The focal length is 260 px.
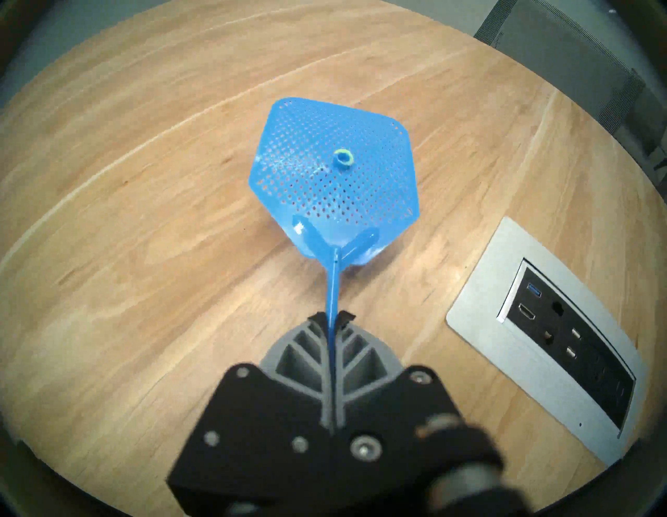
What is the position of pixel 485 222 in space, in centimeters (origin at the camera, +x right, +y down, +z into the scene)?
(12.9, -2.6, 20.0)

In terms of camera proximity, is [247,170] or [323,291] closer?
[323,291]

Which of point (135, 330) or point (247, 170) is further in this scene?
point (247, 170)

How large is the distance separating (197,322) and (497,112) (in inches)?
15.65

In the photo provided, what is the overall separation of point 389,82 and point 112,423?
39.3cm

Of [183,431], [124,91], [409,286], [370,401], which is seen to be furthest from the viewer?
[124,91]

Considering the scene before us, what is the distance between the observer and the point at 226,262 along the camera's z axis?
0.16 metres

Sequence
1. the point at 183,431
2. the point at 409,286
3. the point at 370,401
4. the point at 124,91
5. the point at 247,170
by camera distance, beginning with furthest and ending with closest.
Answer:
the point at 124,91 → the point at 247,170 → the point at 409,286 → the point at 183,431 → the point at 370,401

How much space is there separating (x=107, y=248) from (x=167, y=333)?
79 millimetres

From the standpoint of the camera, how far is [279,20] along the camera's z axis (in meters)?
0.35

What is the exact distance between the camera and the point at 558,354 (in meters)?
0.15

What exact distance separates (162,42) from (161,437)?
0.47 metres

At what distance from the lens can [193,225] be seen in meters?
0.17

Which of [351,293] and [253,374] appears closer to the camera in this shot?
[253,374]

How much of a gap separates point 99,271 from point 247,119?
0.17m

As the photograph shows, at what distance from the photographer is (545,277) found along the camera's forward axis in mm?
182

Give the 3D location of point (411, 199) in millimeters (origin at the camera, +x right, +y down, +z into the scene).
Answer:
(49, -33, 151)

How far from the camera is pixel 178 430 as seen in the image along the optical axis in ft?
0.37

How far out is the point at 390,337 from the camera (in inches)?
5.87

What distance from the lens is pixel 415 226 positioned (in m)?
0.19

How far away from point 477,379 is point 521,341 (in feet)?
0.15

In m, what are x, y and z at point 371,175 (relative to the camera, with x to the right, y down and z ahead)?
(0.025, -0.048, 0.153)

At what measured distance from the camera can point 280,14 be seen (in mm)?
363
